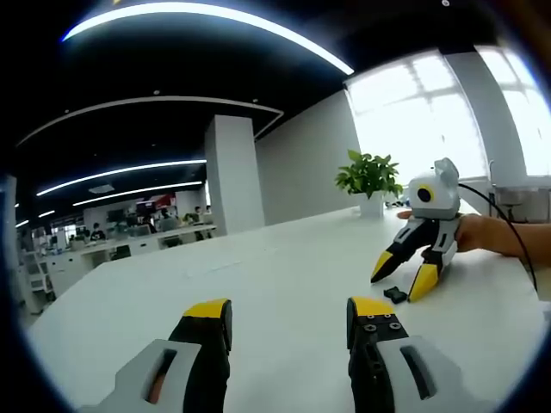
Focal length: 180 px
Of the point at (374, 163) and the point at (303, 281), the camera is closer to the point at (303, 281).
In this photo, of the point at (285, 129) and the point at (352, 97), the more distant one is the point at (285, 129).
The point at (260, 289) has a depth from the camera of 251 mm.
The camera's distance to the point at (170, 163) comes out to 4103 mm.
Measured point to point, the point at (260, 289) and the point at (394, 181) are 835 mm apart.
